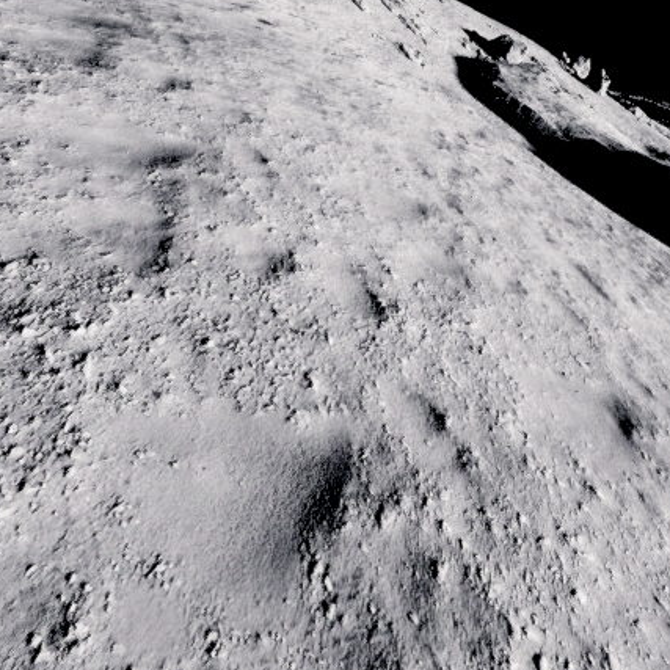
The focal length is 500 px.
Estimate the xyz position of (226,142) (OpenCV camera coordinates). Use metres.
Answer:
(-1.44, -2.57, 6.37)

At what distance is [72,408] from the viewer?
115 inches

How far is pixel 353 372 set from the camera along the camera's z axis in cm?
422

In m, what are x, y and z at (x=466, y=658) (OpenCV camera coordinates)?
(0.69, 1.70, 2.86)

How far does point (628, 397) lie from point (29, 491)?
6348 millimetres

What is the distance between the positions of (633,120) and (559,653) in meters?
75.2

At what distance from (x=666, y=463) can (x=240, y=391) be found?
15.1 feet

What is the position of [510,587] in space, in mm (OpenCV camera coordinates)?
(1081, 1545, 3313)

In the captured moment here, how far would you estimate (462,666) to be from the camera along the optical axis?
2.82 meters

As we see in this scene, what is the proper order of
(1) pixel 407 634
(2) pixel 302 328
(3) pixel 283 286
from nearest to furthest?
(1) pixel 407 634
(2) pixel 302 328
(3) pixel 283 286

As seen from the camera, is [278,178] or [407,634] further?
[278,178]

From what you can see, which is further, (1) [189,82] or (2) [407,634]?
(1) [189,82]

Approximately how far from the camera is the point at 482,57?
3597 cm

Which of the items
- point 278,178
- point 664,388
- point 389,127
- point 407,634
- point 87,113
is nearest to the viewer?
point 407,634

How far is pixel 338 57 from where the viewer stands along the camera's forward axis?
15.2 metres

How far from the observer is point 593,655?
3212mm

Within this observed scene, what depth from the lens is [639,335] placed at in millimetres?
8475

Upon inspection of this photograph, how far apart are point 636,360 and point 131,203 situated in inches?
280

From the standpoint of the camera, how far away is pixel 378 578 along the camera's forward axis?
298cm

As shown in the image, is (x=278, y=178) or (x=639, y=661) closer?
(x=639, y=661)

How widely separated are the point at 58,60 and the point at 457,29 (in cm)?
4030

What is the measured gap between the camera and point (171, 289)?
398 cm

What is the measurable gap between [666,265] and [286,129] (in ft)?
54.7
